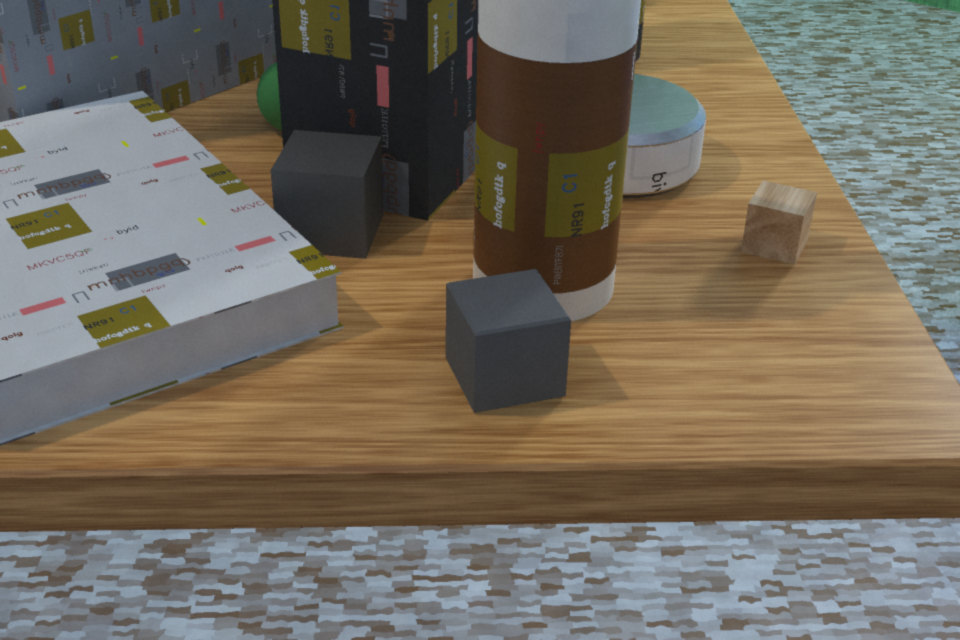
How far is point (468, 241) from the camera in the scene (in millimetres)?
586

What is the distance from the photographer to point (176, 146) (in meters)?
0.600

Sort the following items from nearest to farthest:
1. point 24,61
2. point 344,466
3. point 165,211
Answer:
point 344,466
point 165,211
point 24,61

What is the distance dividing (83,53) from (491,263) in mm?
264

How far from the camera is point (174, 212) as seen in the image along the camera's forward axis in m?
0.546

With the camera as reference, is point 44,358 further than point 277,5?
No

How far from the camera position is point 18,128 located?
2.012ft

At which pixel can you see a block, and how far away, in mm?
(778, 222), 567 mm

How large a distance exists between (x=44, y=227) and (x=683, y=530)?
135.7 cm

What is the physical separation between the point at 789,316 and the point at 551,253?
111 mm

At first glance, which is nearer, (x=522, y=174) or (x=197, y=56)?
(x=522, y=174)

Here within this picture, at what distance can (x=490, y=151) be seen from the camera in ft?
1.638

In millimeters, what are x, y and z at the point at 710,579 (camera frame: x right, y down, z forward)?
(311, 350, 1681)

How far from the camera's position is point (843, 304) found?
1.795ft

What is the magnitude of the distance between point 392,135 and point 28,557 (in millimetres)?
1310

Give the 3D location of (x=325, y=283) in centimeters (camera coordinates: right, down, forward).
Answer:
(-6.3, -1.5, 50.9)

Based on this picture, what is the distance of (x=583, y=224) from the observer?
19.93 inches

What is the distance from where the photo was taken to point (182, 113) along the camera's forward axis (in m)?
0.697
